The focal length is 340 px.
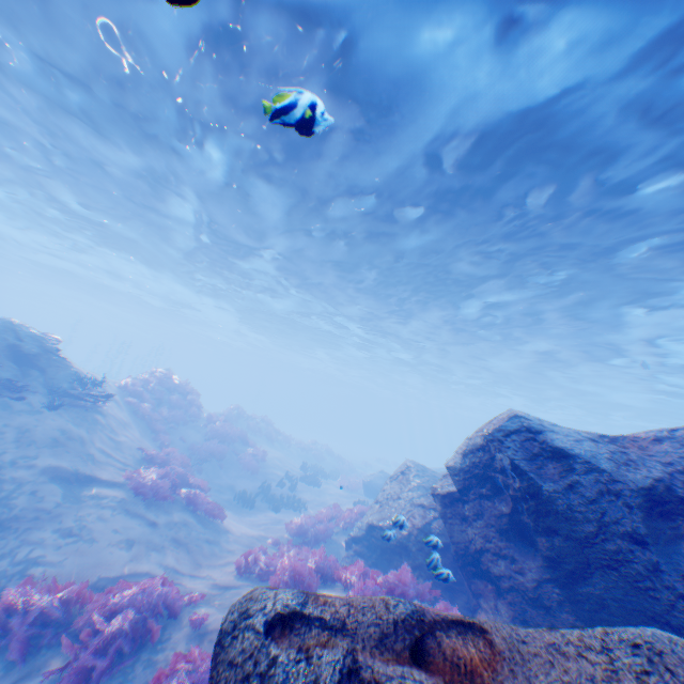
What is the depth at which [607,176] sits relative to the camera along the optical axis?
975 centimetres

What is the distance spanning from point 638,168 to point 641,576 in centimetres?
1004

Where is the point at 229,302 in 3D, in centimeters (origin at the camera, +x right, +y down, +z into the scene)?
(-1155, -400, 3503)

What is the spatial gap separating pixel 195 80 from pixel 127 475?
12299 mm

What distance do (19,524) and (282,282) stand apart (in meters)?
19.6

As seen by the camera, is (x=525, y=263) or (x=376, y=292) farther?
(x=376, y=292)

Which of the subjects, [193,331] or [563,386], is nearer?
[563,386]

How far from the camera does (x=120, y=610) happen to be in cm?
610

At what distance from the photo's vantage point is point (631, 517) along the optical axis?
458 cm

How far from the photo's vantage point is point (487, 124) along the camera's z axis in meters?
9.12

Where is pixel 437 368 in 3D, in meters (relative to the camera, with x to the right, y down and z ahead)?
(11.25, 3.08, 40.22)

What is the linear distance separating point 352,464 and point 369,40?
34.4 meters

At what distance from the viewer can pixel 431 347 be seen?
106 ft

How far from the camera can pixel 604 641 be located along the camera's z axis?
2.30 m

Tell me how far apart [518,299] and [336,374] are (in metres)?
54.6

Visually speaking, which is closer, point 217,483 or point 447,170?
point 447,170

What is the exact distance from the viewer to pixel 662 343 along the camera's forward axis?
754 inches

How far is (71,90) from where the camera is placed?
1173 cm

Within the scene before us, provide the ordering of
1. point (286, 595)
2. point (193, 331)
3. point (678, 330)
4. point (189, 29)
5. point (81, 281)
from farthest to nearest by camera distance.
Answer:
point (193, 331) > point (81, 281) > point (678, 330) > point (189, 29) > point (286, 595)

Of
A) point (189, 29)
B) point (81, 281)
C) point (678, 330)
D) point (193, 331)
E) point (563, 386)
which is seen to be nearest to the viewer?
point (189, 29)

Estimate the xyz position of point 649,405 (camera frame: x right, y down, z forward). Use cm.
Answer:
(2931, 607, 3262)

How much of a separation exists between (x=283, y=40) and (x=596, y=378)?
32189 millimetres

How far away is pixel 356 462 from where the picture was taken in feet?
130
